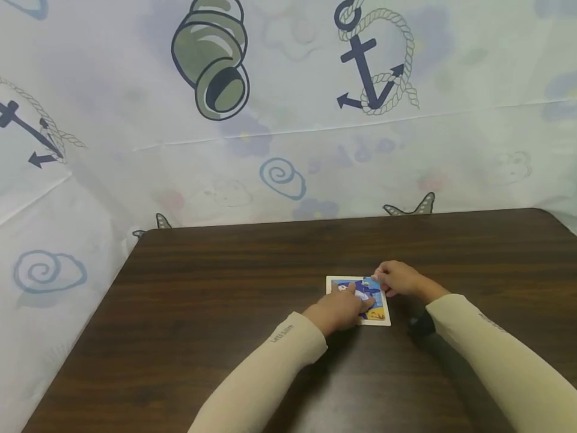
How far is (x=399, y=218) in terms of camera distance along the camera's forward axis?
0.757 m

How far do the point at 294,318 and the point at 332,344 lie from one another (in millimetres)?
155

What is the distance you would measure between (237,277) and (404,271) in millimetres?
329

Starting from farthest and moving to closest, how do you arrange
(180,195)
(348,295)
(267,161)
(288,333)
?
1. (180,195)
2. (267,161)
3. (348,295)
4. (288,333)

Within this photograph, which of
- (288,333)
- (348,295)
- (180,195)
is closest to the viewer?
(288,333)

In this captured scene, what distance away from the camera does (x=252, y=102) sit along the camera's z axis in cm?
54.2

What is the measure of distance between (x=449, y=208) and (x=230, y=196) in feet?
1.781

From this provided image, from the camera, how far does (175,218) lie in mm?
773

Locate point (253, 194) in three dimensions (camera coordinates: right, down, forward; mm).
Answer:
(-86, -58, 704)

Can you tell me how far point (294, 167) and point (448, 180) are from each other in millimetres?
350

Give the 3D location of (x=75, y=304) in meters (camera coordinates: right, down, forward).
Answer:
(-0.424, 0.193, 0.557)

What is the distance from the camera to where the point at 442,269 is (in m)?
0.592

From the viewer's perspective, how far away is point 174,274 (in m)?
0.640

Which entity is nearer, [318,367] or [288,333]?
[288,333]

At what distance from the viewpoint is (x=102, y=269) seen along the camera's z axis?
0.624m

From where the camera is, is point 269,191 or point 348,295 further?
point 269,191

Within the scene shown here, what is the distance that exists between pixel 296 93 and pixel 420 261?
1.469ft

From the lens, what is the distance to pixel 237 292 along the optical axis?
57.8 cm

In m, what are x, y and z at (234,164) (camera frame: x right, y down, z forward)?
(-0.122, -0.130, 0.646)

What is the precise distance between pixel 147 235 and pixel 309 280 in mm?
475

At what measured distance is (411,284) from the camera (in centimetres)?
46.4

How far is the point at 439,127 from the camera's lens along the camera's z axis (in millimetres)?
585

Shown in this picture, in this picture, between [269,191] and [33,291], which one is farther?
[269,191]
